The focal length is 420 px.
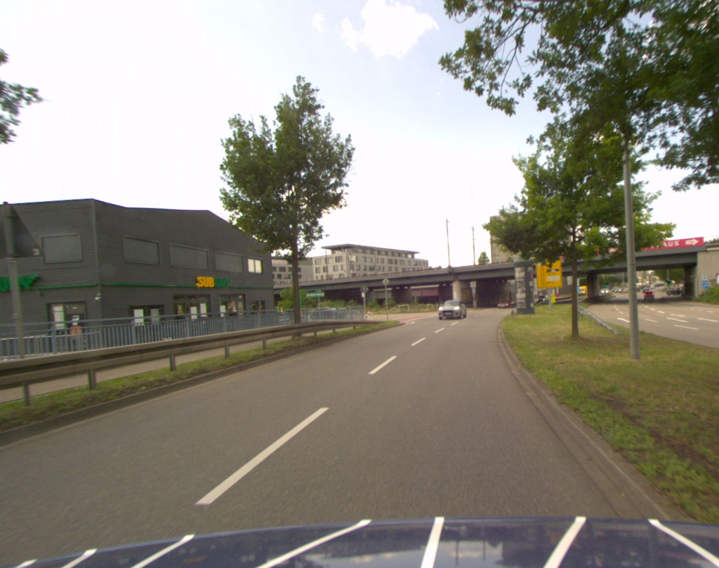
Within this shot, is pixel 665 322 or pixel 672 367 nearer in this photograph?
pixel 672 367

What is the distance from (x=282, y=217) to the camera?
1558 centimetres

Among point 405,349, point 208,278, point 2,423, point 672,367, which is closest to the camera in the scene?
point 2,423

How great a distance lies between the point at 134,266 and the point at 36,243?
3.71 m

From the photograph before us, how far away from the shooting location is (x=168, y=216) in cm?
2690

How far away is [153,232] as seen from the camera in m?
25.6

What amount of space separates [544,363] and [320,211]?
9.07 metres

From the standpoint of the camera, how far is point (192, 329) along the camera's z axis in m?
15.3

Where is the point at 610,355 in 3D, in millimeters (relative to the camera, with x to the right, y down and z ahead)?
(7196, 2022, 10702)

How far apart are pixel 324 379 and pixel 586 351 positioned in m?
7.94

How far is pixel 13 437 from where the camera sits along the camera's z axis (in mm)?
5922

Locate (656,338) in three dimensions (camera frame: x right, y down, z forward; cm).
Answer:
(1219, 218, 1497)

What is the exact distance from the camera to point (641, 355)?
10119 mm

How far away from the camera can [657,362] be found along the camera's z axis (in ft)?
28.6

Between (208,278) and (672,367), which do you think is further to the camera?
(208,278)

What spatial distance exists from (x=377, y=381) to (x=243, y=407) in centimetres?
284

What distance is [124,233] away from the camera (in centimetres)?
2373

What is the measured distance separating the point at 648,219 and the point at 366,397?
11.7m

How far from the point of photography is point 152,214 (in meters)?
25.8

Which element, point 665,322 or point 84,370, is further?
point 665,322

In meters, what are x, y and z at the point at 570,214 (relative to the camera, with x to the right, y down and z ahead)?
(6.95, -2.30, 12.70)

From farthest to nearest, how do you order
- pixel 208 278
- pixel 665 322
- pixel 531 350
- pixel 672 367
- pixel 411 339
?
1. pixel 208 278
2. pixel 665 322
3. pixel 411 339
4. pixel 531 350
5. pixel 672 367

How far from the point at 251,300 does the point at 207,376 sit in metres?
25.8
